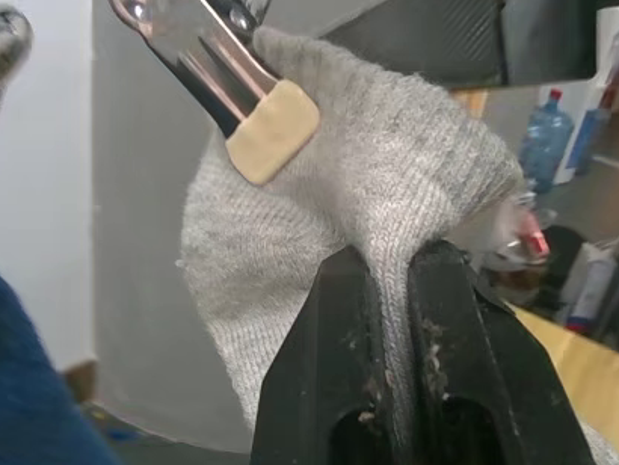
please estimate depth for the spot at x=275, y=293
0.114 m
What's the z-distance of the spot at x=186, y=29 from the camera?
0.111 m
Of the spot at x=476, y=29 and the spot at x=423, y=363, which one is farther from the camera?
The spot at x=476, y=29
What's the depth to the spot at x=269, y=381?
0.074 m
From the camera, how far is the spot at x=376, y=405?
0.064 m
The spot at x=459, y=341 — depth?
0.069 m
The spot at x=476, y=29 from the spot at x=269, y=381, distance?
0.095 m
